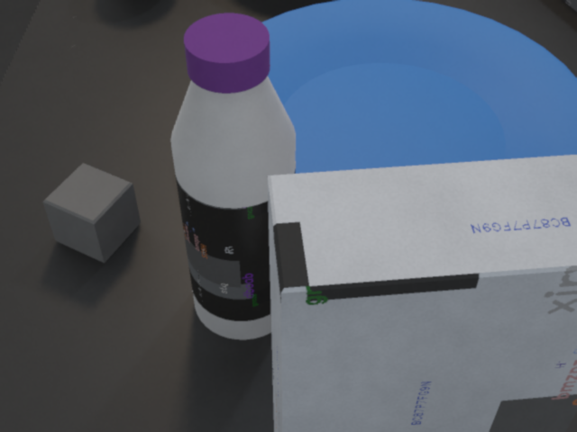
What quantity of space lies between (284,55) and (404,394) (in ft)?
1.06

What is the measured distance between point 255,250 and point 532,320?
0.483 feet

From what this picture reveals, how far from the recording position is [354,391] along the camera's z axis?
21.5cm

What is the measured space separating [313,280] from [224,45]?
12.0 centimetres

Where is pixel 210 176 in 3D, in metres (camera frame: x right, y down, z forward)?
(-0.029, -0.015, 0.293)

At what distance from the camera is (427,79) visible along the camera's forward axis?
498 mm

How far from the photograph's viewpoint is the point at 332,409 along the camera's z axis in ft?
0.73

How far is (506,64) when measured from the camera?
1.620 feet

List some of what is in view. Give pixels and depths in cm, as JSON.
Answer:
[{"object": "bottle", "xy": [230, 171], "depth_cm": 29.1}]

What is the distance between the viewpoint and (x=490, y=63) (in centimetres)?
49.7

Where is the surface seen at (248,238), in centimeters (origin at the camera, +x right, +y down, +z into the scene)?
(-1.6, 0.9, 31.7)

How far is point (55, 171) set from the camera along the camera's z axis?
1.467 ft

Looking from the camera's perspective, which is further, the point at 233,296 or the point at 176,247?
the point at 176,247

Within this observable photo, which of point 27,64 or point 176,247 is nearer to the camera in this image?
point 176,247

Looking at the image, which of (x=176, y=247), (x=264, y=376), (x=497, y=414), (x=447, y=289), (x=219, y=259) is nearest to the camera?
(x=447, y=289)

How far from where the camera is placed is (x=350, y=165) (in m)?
0.45

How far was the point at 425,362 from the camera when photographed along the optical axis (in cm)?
20.8

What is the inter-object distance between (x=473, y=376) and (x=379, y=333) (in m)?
0.04
